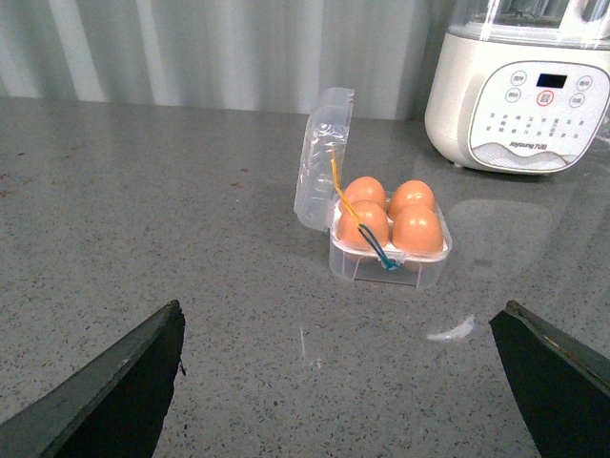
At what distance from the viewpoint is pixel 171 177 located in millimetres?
481

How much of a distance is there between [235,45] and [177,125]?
0.19 meters

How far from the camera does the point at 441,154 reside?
1.846 ft

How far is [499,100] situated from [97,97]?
2.405 feet

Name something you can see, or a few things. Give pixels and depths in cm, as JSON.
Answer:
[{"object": "box", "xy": [419, 272], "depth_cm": 31.2}]

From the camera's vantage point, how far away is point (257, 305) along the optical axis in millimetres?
295

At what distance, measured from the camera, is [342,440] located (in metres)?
0.21

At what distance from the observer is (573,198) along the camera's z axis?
0.49m

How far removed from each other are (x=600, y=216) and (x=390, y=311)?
33.9cm

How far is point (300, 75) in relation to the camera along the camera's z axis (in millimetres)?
730

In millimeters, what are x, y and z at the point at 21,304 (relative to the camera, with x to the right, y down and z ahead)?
(-213, 53, 284)

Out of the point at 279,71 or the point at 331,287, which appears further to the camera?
the point at 279,71

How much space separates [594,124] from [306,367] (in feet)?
1.57

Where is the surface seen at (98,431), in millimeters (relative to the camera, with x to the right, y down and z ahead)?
(-35, 34, 65)

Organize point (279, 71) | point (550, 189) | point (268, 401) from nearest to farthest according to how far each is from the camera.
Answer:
1. point (268, 401)
2. point (550, 189)
3. point (279, 71)

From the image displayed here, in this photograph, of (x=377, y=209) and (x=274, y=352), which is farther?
(x=377, y=209)

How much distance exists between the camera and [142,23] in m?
0.69

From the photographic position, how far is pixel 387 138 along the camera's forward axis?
2.174 ft
